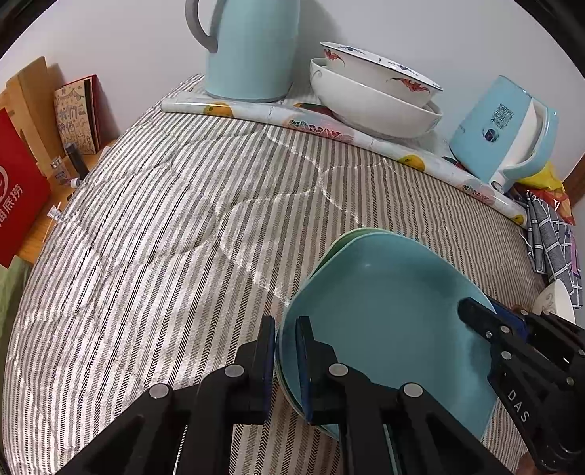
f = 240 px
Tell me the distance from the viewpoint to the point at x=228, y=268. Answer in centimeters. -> 16.6
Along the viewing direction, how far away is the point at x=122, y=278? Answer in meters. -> 0.145
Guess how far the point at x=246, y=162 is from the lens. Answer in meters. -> 0.228
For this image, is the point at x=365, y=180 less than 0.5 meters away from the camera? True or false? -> true
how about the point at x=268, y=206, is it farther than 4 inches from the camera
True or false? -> true
